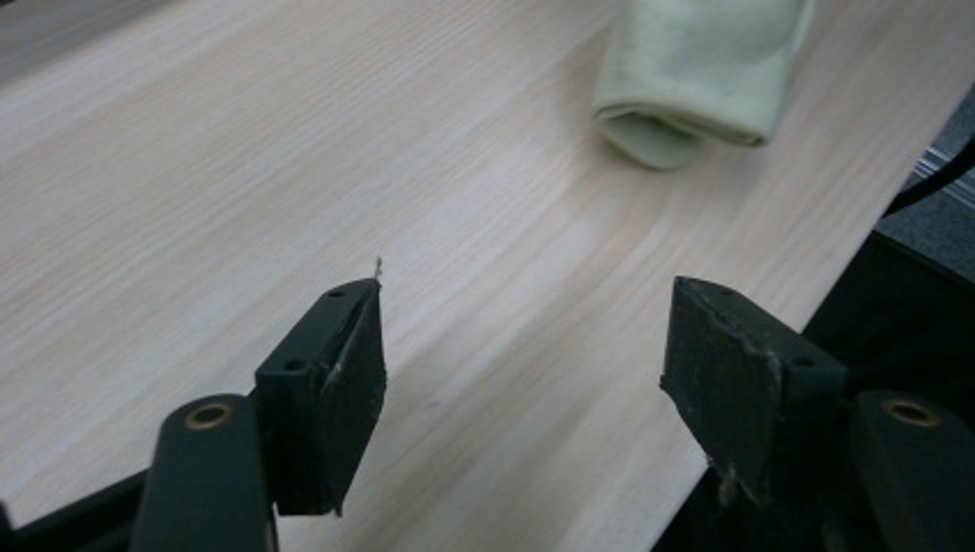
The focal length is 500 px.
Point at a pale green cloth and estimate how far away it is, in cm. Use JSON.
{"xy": [693, 86], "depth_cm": 13.1}
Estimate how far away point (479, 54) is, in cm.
17.0
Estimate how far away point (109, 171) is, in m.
0.14
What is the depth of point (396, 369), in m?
0.12
